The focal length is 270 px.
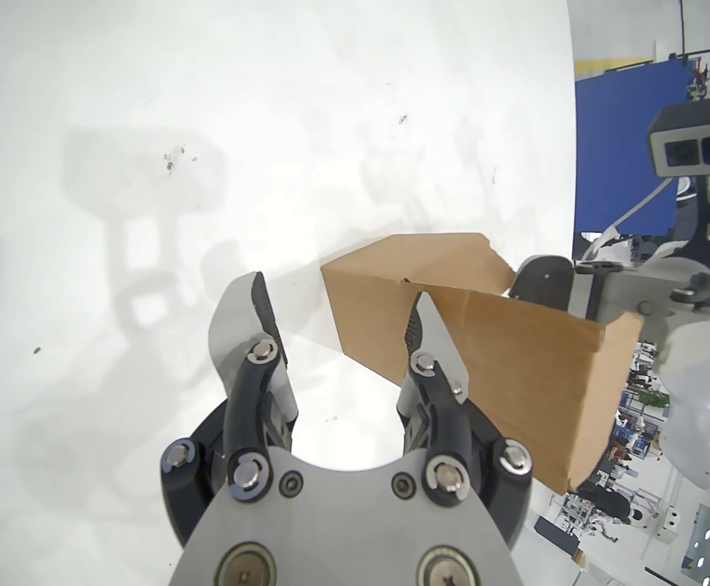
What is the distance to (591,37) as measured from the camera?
204.1 centimetres

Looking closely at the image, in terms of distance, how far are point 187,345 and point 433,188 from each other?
241 mm

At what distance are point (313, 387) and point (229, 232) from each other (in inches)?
5.26

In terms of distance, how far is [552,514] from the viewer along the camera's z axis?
5151 millimetres

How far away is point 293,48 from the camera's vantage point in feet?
0.49

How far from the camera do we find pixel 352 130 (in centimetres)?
18.7

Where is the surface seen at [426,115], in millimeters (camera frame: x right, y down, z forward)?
(71, -161, 225)

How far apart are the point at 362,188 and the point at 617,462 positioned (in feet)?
28.22

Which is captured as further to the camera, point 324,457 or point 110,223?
point 324,457

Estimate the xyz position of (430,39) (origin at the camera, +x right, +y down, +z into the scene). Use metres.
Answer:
(0.071, -0.218, 0.208)

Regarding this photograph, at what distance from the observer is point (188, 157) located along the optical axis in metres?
0.13

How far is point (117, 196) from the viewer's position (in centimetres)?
12.1

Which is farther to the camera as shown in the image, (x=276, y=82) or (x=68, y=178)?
(x=276, y=82)

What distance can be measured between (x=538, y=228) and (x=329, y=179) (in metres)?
0.39

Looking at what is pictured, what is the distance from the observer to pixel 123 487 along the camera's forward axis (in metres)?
0.14

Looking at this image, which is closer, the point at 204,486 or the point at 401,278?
the point at 204,486

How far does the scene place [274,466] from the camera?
62 millimetres

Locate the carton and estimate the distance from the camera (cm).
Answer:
[498, 356], 10.7 cm
